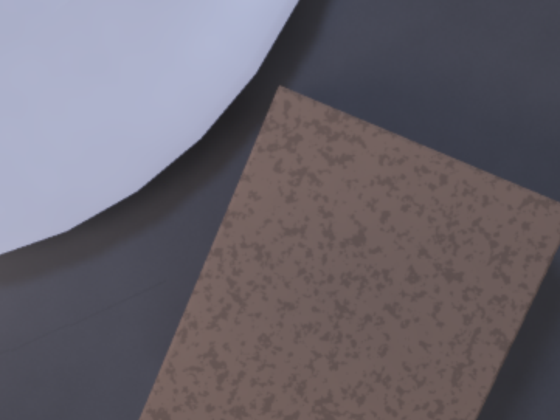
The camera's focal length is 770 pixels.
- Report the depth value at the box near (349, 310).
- About 17.5 centimetres
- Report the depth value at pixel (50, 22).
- About 21.2 centimetres
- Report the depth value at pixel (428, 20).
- About 22.0 centimetres
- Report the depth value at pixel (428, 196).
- About 17.3 centimetres
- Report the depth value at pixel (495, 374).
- About 17.7 centimetres
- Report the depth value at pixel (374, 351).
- About 17.6 centimetres
